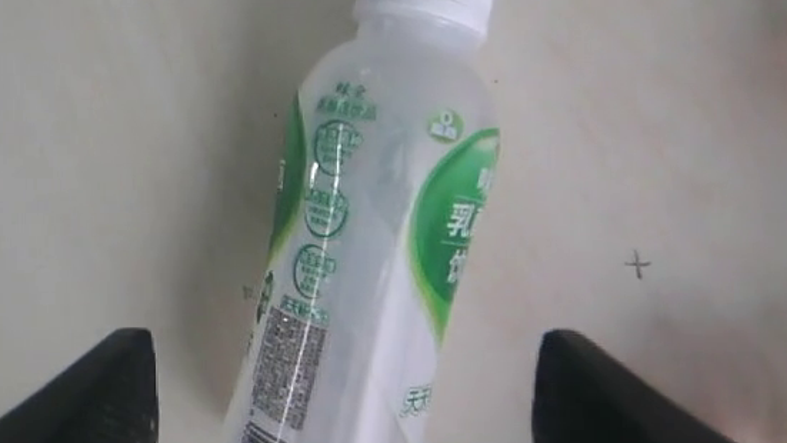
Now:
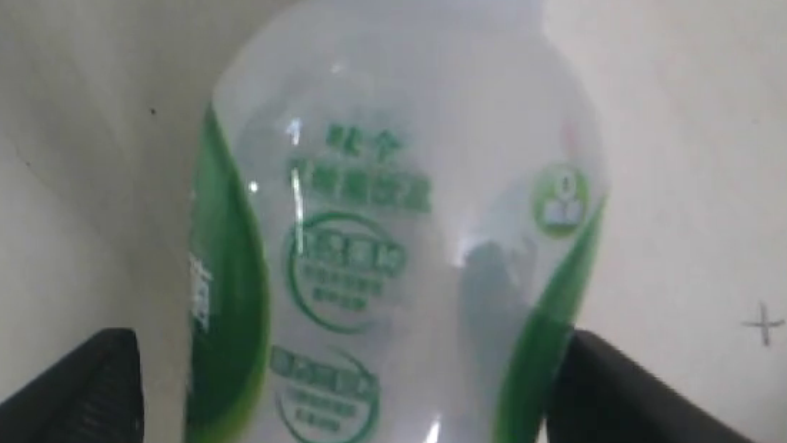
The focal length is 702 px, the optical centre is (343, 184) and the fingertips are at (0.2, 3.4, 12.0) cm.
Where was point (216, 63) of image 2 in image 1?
[303, 73]
